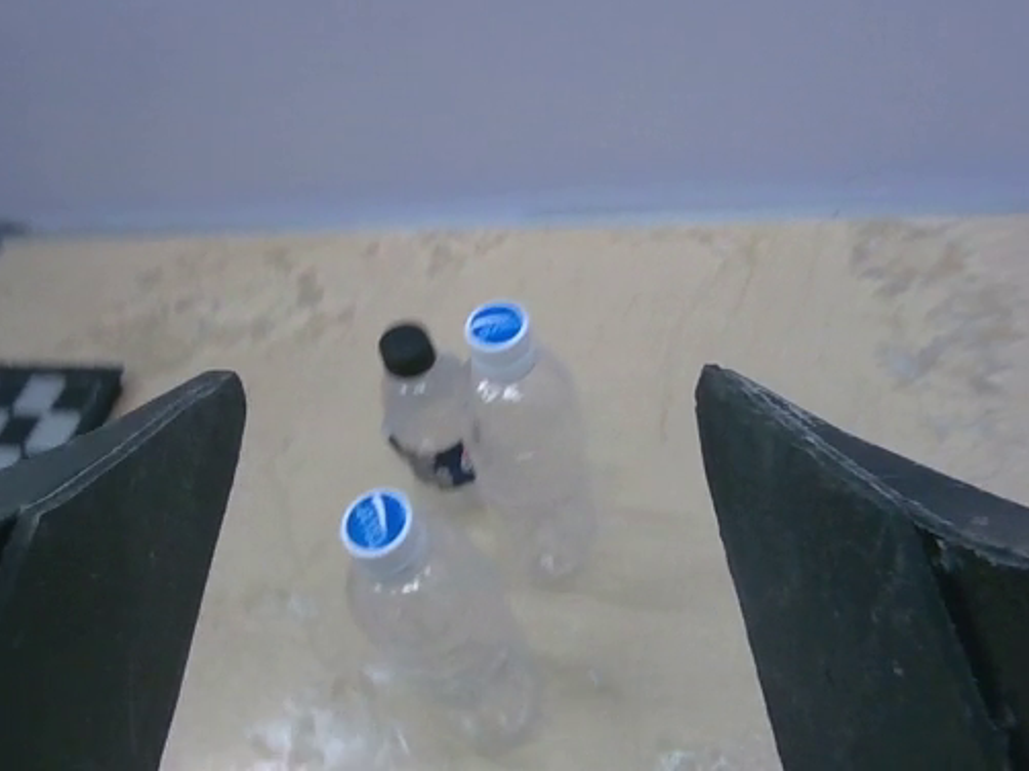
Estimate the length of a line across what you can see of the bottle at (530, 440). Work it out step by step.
Real size ≈ 5.8 cm
Endpoints: (470, 449), (583, 433)
Size in the image = √((583 − 470)² + (449 − 433)²) = 114 px
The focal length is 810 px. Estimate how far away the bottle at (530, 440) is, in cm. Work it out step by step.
Distance from the camera = focal length × real size ÷ size in the image = 810 × 5.8 ÷ 114 = 41.2 cm
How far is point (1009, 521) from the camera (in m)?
0.080
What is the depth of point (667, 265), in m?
0.661
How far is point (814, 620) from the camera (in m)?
0.100
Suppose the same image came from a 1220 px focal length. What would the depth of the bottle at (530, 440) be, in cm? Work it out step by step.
Distance from the camera = focal length × real size ÷ size in the image = 1220 × 5.8 ÷ 114 = 62.1 cm
